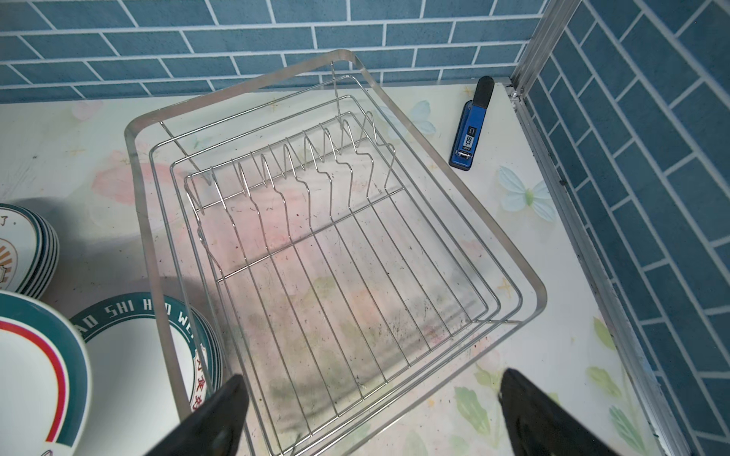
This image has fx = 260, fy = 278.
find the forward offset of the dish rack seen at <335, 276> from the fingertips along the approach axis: Around 233 mm to go.
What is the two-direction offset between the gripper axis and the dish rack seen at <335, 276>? Move the gripper 45 mm to the left and 115 mm down.
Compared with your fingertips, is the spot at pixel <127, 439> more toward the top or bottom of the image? The spot at pixel <127, 439> is closer to the bottom edge than the fingertips.
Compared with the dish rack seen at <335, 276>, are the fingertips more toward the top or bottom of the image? The fingertips are closer to the bottom edge than the dish rack seen at <335, 276>.
